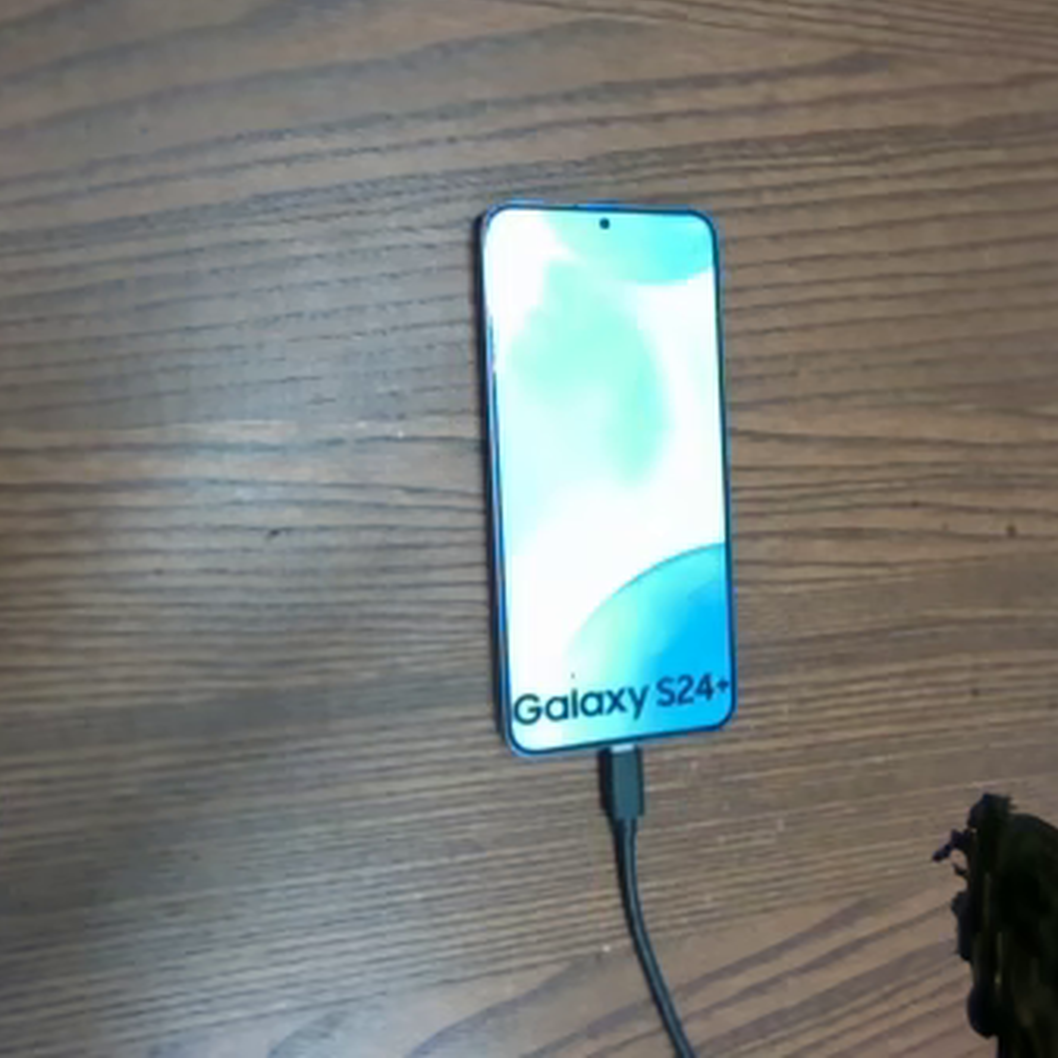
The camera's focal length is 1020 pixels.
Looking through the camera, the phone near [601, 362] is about 29.6 cm away.
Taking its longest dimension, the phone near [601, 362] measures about 15.6 cm.
